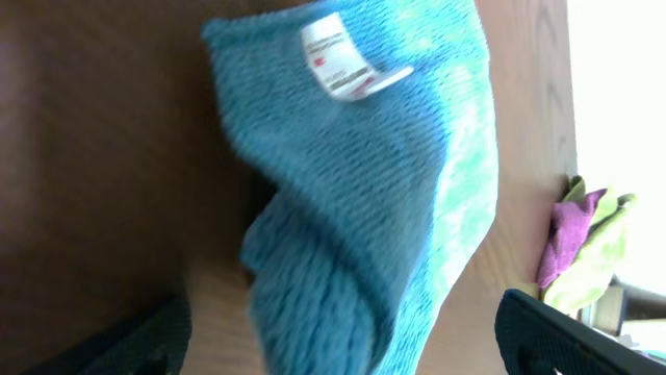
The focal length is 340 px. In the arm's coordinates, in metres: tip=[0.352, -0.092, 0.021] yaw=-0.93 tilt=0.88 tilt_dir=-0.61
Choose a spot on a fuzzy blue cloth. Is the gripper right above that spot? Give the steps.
Fuzzy blue cloth: pixel (364, 238)
Spot straight below the gripper: (256, 269)
Error right in the image ≈ -0.005 m (measured in the arm's xy plane; from this camera angle, the point appears right of the landing spot)
Error up in the image ≈ 0.026 m
Image right, in the arm's axes = (cos(yaw), sin(yaw)) = (cos(-0.93), sin(-0.93)) = (0.598, -0.802)
Image up, in the arm's axes = (-sin(yaw), cos(yaw)) = (0.802, 0.598)
Move = error right × image right + error up × image up = -0.005 × (0.598, -0.802) + 0.026 × (0.802, 0.598) = (0.018, 0.020) m
Target = tip + move = (0.352, -0.092) + (0.018, 0.020) = (0.370, -0.072) m
Distance to move = √(0.018² + 0.020²) = 0.027 m
Lined up (within 0.02 m)? 0.027 ≥ 0.02, so no
